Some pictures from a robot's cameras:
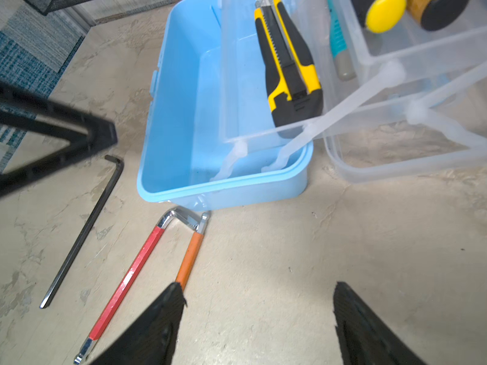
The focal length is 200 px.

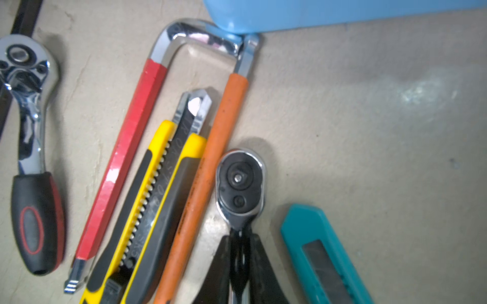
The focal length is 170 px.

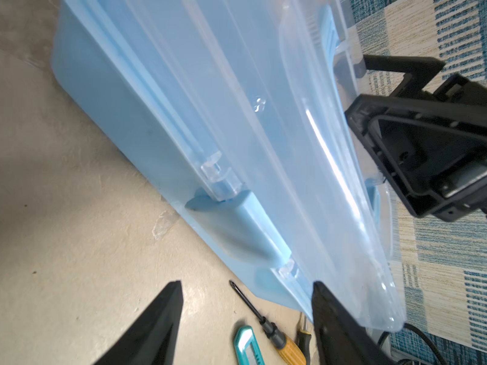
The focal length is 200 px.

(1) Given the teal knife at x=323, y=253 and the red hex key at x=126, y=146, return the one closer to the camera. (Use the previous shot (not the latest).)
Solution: teal knife
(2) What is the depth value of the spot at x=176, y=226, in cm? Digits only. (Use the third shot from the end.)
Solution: 25.4
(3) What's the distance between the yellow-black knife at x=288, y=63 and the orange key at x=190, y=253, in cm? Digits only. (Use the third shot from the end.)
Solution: 19.2
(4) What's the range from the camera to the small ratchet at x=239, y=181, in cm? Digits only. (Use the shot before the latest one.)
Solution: 8.8
